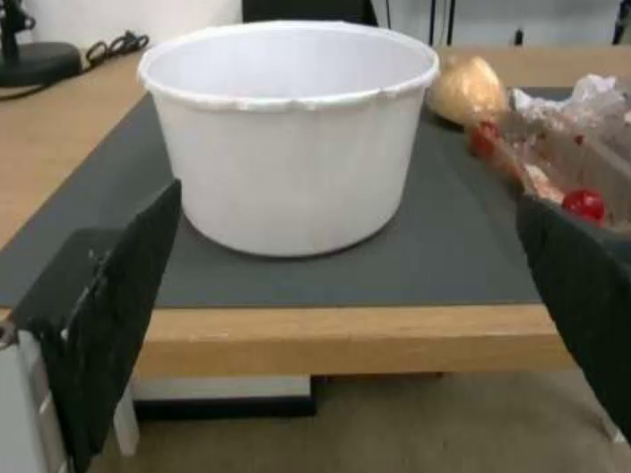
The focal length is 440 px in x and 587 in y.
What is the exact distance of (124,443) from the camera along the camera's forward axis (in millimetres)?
1182

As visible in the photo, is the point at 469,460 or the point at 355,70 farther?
the point at 469,460

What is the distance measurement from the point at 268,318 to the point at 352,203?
0.083m

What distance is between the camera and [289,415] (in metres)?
1.264

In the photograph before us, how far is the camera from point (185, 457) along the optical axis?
118.0cm

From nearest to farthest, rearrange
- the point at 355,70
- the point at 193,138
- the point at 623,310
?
the point at 623,310
the point at 193,138
the point at 355,70

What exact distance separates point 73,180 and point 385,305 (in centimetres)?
31.0

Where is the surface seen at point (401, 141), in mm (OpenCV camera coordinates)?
(61, -51, 310)

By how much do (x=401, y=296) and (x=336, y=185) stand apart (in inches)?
2.76

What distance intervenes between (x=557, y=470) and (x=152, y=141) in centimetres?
115.9

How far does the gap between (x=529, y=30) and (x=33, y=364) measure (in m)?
3.486

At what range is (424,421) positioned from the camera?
1241 mm

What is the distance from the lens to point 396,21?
2.884 metres

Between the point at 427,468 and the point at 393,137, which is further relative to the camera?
the point at 427,468

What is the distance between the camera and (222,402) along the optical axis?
1259 mm

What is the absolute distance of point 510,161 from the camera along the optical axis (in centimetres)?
37.3

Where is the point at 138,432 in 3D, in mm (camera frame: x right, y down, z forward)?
(-492, 408, 1230)

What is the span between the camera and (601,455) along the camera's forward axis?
1169 mm

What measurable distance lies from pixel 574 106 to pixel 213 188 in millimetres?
419

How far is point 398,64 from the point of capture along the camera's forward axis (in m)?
0.379

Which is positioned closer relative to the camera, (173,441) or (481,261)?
(481,261)

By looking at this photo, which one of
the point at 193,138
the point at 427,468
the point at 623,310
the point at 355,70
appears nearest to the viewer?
the point at 623,310

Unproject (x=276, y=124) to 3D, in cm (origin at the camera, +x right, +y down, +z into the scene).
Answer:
(-2.3, -5.1, 26.4)
